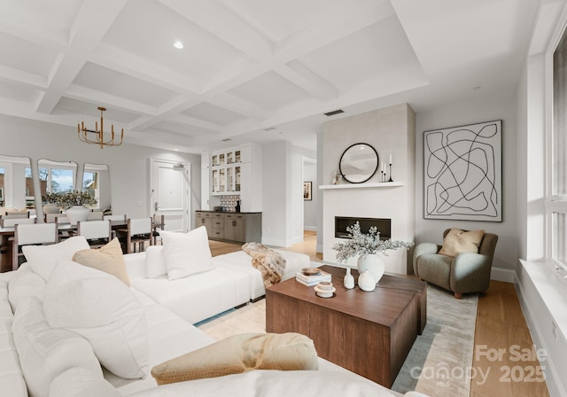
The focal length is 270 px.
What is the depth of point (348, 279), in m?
2.21
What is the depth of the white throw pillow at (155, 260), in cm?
255.7
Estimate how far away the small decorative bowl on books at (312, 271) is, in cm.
242.8
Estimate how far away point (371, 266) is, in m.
2.27
